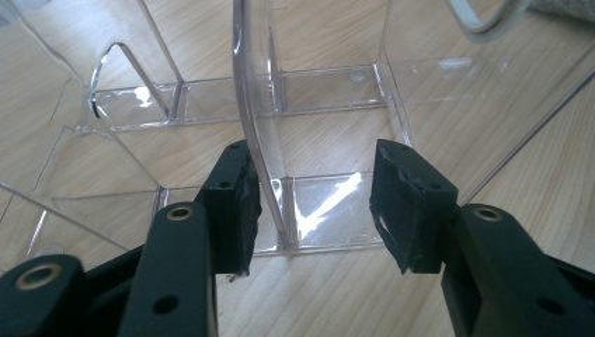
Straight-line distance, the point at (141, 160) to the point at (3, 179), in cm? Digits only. 9.4
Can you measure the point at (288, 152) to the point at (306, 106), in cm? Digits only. 4.2
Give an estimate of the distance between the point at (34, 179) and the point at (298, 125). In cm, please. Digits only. 18.5
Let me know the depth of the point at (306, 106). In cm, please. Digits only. 22.6
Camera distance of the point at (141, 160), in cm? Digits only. 21.0
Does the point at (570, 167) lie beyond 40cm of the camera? No.
